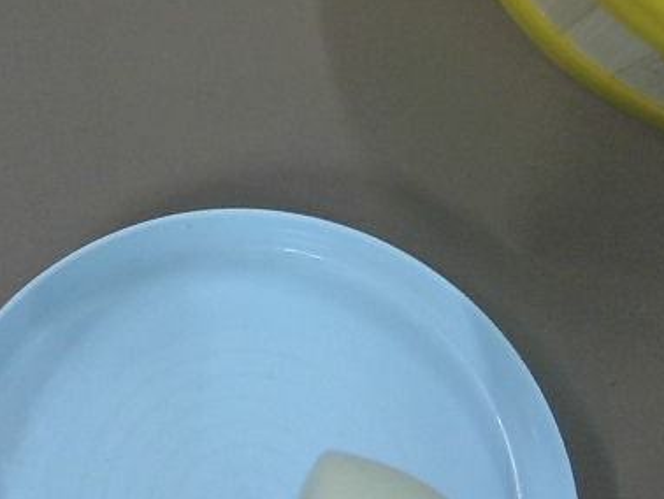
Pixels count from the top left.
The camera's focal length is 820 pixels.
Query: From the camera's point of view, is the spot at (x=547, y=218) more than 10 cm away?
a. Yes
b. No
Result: a
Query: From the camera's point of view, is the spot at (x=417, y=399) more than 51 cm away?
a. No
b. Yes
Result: a
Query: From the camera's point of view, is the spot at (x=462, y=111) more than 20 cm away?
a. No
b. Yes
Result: b
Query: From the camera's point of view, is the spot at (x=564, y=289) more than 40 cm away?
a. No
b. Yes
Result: a
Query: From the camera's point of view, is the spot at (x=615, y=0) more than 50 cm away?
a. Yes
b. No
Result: b
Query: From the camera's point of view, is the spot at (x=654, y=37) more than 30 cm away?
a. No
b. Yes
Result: a
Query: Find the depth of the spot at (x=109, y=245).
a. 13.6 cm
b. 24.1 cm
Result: b
